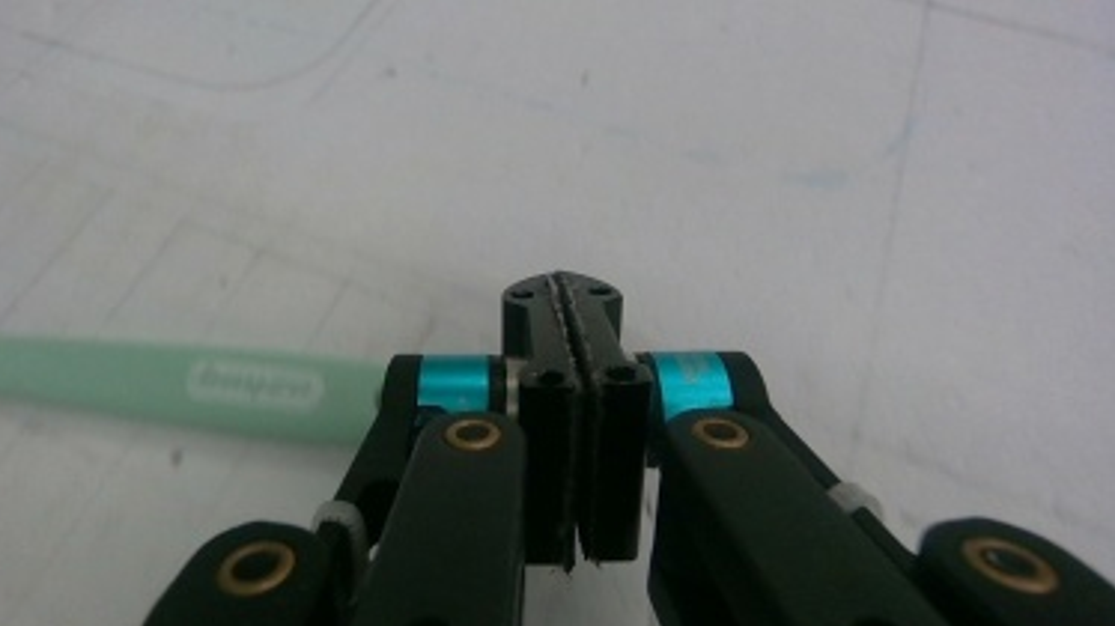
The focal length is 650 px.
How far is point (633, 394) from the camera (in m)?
0.063
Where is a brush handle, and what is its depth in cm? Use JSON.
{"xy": [239, 389], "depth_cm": 12.0}
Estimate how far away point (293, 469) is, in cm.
11.3
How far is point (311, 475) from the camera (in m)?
0.112
